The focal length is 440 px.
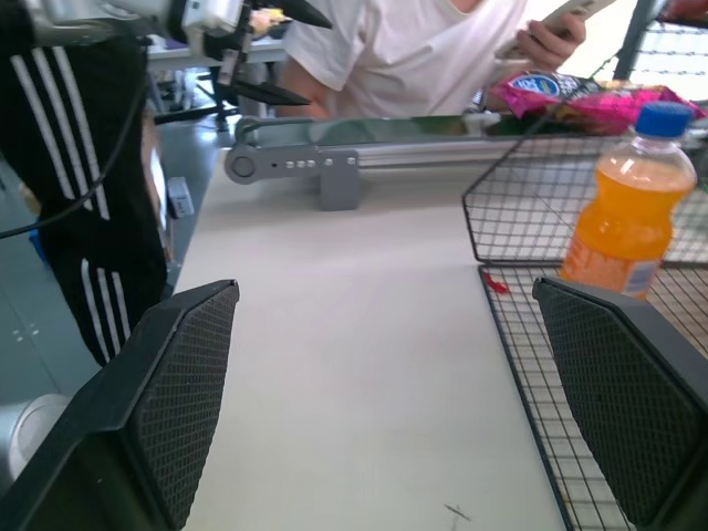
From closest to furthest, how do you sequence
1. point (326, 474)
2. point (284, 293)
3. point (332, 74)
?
point (326, 474) → point (284, 293) → point (332, 74)

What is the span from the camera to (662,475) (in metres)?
0.062

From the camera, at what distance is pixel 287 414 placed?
28.1 centimetres

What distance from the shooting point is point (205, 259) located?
0.432 m

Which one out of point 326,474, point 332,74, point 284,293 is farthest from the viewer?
point 332,74

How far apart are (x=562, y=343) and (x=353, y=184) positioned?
0.415m

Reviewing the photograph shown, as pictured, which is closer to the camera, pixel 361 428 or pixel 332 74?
pixel 361 428

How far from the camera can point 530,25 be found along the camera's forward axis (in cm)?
58.2

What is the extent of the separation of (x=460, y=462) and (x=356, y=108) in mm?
676

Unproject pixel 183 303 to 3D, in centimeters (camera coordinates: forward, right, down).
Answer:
(7.8, -3.0, 0.7)

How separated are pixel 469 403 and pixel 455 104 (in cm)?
64.5

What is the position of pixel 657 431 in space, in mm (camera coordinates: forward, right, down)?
(63, 45, 24)

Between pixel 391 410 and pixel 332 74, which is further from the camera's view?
pixel 332 74

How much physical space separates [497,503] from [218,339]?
0.702 ft

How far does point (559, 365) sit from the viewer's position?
0.091 metres

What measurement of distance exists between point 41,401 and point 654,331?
398 mm

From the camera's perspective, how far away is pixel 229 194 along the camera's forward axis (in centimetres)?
55.2

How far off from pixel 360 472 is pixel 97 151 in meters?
0.624

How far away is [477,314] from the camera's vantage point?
355 mm

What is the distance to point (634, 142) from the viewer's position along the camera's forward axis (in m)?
0.283

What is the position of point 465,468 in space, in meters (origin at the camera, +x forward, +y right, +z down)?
(0.250, 0.067, 0.118)

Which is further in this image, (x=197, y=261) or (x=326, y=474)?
(x=197, y=261)

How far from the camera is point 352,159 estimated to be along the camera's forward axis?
1.547 ft
